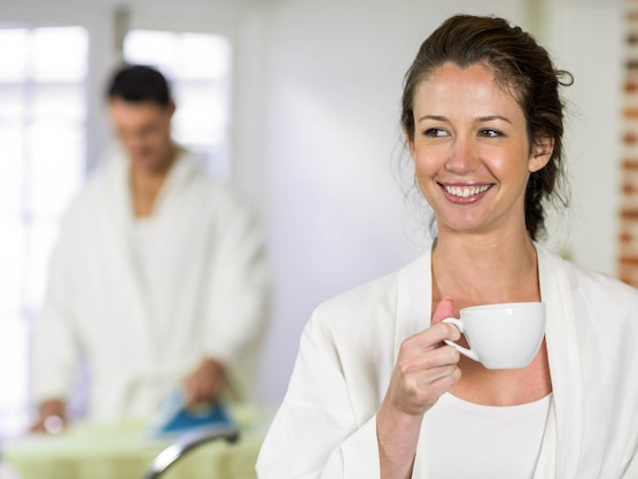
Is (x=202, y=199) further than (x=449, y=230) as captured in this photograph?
Yes

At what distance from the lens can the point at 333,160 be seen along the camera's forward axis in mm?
5053

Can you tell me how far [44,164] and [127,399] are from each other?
1622 mm

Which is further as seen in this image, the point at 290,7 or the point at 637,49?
the point at 290,7

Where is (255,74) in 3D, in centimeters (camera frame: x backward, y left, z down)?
(-562, 17, -45)

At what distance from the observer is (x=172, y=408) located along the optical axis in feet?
10.8

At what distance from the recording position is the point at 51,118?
566cm

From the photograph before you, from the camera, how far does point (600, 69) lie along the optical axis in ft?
14.6

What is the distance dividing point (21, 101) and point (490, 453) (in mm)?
4097

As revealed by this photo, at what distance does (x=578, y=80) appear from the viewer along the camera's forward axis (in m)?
4.58

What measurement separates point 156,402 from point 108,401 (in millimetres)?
139

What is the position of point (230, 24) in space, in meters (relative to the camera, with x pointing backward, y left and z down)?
(-5.68, 0.24, -0.59)

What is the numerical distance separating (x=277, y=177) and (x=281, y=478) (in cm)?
381

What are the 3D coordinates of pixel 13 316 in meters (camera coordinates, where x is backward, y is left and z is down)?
(-5.69, 0.84, 0.21)

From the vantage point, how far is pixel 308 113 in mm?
5219

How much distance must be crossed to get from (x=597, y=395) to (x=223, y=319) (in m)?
2.58

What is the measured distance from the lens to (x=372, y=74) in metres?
4.63

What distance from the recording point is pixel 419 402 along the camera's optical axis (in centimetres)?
143

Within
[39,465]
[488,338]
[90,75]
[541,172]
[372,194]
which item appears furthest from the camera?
[90,75]

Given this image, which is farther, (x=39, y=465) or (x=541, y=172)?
(x=39, y=465)

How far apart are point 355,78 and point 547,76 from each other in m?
3.15

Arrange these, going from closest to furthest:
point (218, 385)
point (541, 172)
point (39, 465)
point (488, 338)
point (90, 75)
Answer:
1. point (488, 338)
2. point (541, 172)
3. point (39, 465)
4. point (218, 385)
5. point (90, 75)

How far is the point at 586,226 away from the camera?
174 inches
